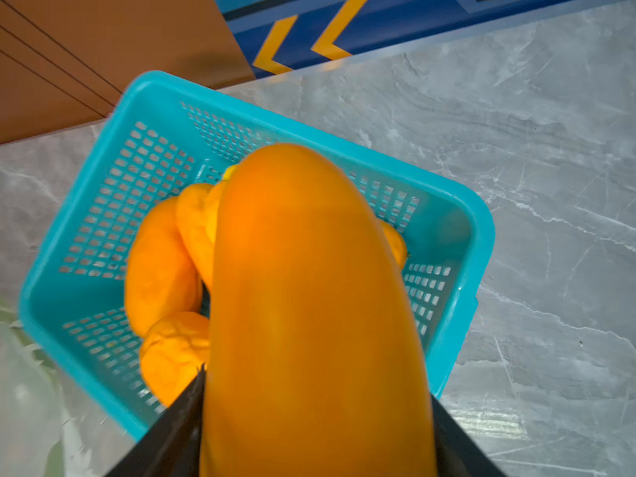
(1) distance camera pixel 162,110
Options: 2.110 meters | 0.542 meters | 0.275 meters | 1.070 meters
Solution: 0.275 meters
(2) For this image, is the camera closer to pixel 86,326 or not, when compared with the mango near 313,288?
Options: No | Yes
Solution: No
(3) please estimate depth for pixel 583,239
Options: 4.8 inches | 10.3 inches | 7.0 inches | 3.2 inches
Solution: 10.3 inches
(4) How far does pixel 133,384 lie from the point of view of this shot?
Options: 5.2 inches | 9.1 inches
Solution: 9.1 inches
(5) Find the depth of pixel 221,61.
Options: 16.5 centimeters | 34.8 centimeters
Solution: 34.8 centimeters
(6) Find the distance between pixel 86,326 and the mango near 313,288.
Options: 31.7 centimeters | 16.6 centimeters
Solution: 31.7 centimeters
